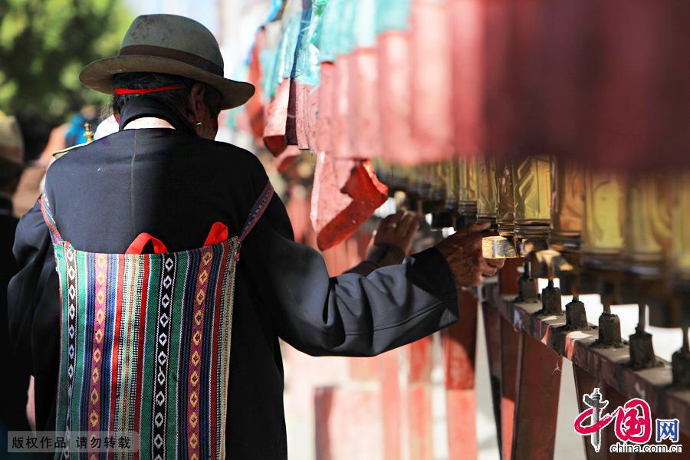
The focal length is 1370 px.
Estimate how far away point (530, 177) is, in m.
2.390
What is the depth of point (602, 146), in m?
1.790
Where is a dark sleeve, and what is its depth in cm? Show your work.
Location: (345, 295)
Edge pixels: (242, 269), (454, 321)
Apparent span = sqrt((454 - 242)**2 + (321 - 269)**2) = 218 px
True span ~ 44.8 cm
Depth = focal length * true span / apparent span = 1370 * 44.8 / 218 = 281.5 cm
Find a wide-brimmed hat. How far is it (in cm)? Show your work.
Location: (168, 57)
Edge pixels: (87, 65), (252, 85)
Apparent span = sqrt((252 - 87)**2 + (85 - 65)**2) = 166 px
True span ~ 36.1 cm
Depth = focal length * true span / apparent span = 1370 * 36.1 / 166 = 297.9 cm
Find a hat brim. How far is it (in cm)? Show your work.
Location: (162, 65)
Edge pixels: (85, 67), (254, 88)
Apparent span = sqrt((254 - 85)**2 + (88 - 67)**2) = 170 px
True span ~ 36.4 cm
Depth = focal length * true span / apparent span = 1370 * 36.4 / 170 = 293.3 cm
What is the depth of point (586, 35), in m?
1.787
